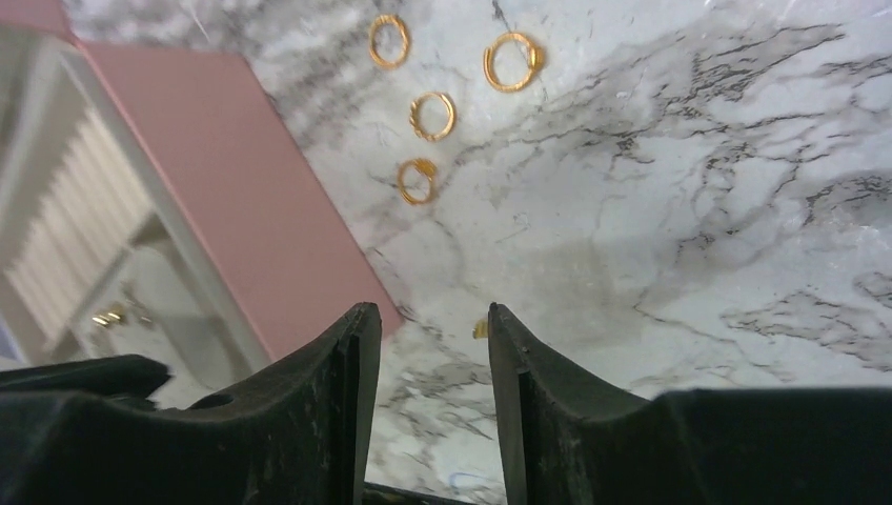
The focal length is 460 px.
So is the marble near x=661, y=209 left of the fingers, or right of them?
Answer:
right
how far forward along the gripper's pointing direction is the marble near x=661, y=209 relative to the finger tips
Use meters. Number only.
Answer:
0.042
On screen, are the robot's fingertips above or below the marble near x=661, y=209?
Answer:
below
